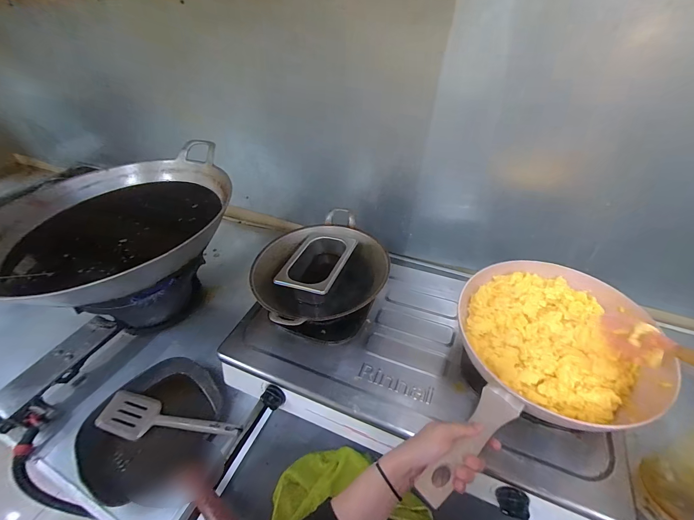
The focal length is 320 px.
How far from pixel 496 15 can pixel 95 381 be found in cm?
104.6

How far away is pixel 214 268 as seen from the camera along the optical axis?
39.64 inches

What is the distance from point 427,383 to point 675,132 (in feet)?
2.049

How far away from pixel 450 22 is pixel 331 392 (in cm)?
69.5

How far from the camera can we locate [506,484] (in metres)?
0.477

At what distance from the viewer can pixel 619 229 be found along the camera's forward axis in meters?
0.704

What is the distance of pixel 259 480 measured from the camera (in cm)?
56.0

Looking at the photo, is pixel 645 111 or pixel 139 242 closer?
pixel 645 111

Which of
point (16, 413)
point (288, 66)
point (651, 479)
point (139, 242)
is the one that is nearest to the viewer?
point (651, 479)

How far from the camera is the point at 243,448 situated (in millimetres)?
586

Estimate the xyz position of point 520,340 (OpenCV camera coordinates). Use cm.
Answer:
(29.5, 13.7, 54.8)

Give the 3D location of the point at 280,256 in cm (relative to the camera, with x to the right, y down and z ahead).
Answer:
(-14.6, -0.7, 70.8)

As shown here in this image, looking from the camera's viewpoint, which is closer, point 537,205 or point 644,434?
point 644,434

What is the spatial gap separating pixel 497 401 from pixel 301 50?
81.5 centimetres

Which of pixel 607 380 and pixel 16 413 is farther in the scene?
pixel 16 413

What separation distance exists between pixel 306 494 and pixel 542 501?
0.358 m

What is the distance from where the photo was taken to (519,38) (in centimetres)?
55.8

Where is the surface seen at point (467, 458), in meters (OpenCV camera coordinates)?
(0.136, 0.223, 0.362)

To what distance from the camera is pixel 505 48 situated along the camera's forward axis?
1.882 ft

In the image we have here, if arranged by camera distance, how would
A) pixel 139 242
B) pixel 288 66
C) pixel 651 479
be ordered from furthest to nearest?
pixel 288 66 → pixel 139 242 → pixel 651 479

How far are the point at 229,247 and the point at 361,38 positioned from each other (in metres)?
0.696

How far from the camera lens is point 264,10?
28.38 inches

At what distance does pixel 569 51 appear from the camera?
0.550 meters
